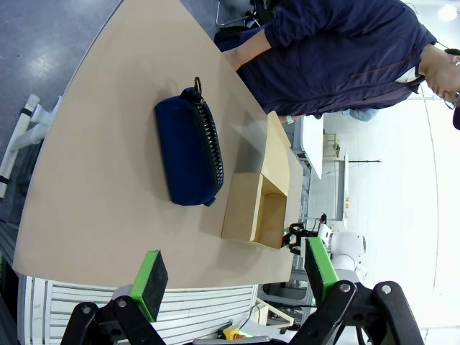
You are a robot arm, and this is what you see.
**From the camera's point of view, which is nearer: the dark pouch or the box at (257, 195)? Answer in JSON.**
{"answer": "dark pouch"}

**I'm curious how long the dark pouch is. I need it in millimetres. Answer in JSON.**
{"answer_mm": 202}

